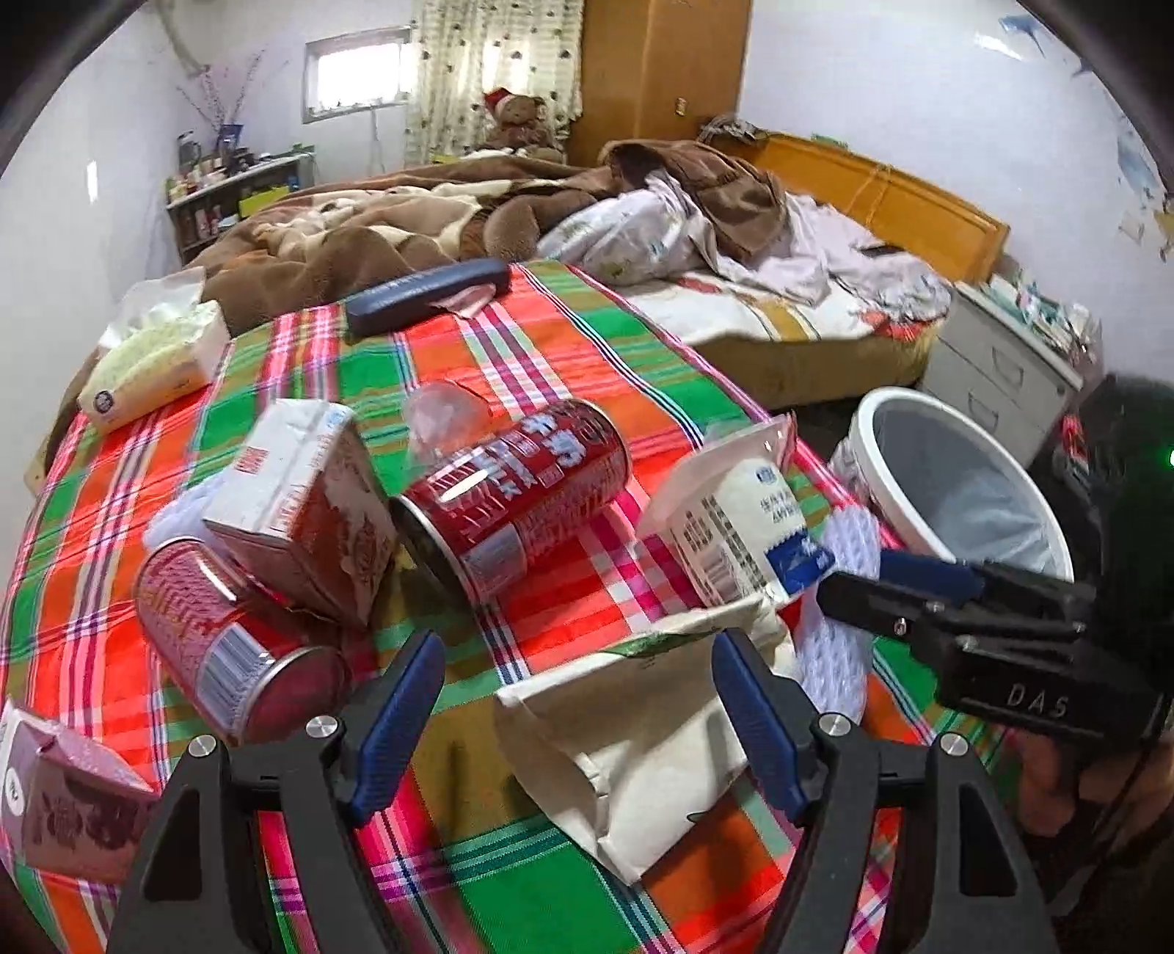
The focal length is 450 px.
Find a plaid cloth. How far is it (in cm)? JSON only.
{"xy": [470, 869], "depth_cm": 10.3}
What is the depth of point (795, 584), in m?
0.14
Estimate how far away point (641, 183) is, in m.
0.77
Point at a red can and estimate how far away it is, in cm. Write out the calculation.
Position in the image: (507, 498)
Opposite edges: (479, 443), (554, 546)
Apparent size = sqrt((554 - 479)^2 + (546 - 443)^2) = 127 px
Real size ≈ 4.4 cm
Depth = focal length * real size / apparent size = 450 * 4.4 / 127 = 15.6 cm
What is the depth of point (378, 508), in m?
0.16
